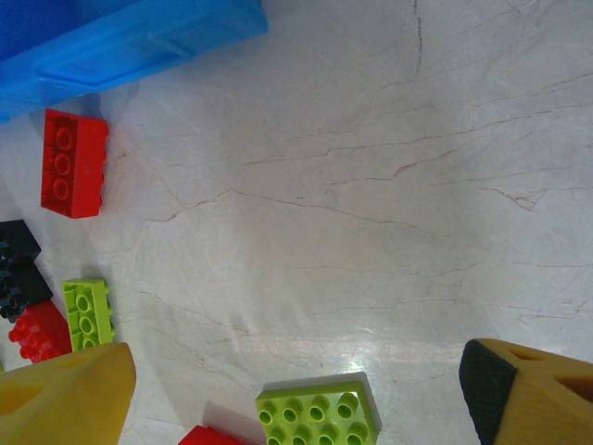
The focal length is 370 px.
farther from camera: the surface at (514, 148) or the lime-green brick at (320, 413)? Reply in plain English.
The lime-green brick at (320, 413) is further away.
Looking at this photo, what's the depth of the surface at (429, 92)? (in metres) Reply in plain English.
About 0.161 m.
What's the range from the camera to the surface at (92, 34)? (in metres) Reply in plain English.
I'd say 0.160 m.
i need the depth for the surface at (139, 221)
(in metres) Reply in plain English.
Approximately 0.238 m.
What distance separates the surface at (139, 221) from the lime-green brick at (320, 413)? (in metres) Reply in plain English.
They're about 0.161 m apart.
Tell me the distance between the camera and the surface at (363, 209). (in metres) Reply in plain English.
0.180 m or so.
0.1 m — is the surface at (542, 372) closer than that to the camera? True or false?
true
